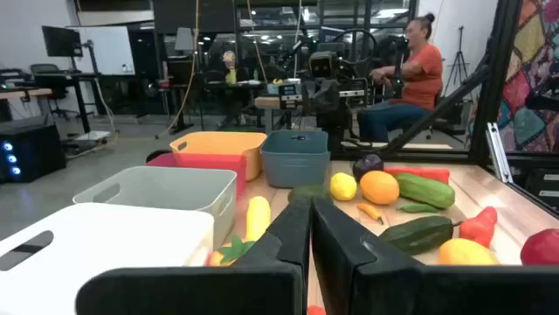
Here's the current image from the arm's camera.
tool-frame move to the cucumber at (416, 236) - right: 17 cm, down: 17 cm, forward: 22 cm
